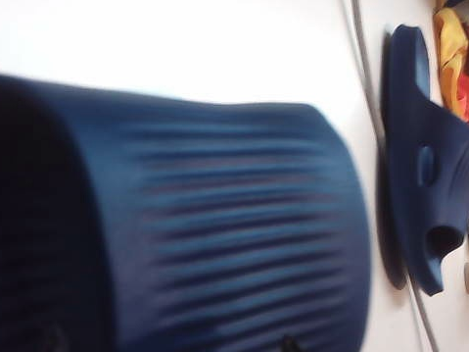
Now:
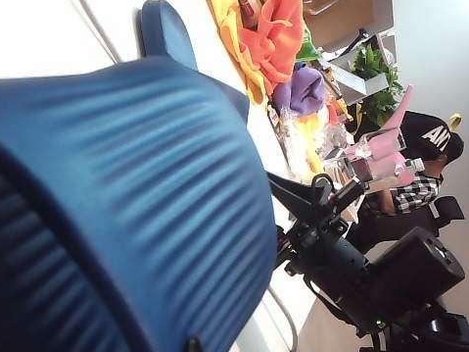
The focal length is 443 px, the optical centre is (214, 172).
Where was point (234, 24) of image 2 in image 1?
[458, 67]
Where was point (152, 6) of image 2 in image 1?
[406, 31]
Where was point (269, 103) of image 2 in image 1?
hidden
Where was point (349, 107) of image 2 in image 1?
out of view
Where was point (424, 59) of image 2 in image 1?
out of view
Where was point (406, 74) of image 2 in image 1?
out of view
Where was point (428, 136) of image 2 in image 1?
out of view
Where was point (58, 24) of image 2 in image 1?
[331, 30]
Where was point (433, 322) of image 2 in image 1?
out of view
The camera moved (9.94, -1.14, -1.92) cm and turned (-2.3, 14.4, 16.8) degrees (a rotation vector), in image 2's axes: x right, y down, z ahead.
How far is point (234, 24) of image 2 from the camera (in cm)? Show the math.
In image 1: (458, 67)
Lens distortion: small
Corrected for the turn = (458, 67) rotated by (2.3, -14.4, -16.8) degrees = (293, 12)
Shift in x = 293 - 234 = 59 px
Pixels from centre = 293 - 214 = 79 px
Depth = (focal length * move right - pixels from centre * move ahead) / shift = (443 * 9.94 - 79 * (-1.92)) / 59 = (4403.42 - (-151.68)) / 59 = 4555.1 / 59 = 77.2 cm
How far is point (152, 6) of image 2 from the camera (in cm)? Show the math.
In image 1: (406, 31)
Lens distortion: small
Corrected for the turn = (406, 31) rotated by (2.3, -14.4, -16.8) degrees = (240, -11)
Shift in x = 240 - 152 = 88 px
Pixels from centre = 240 - 214 = 26 px
Depth = (focal length * move right - pixels from centre * move ahead) / shift = (443 * 9.94 - 26 * (-1.92)) / 88 = (4403.42 - (-49.92)) / 88 = 4453.34 / 88 = 50.6 cm
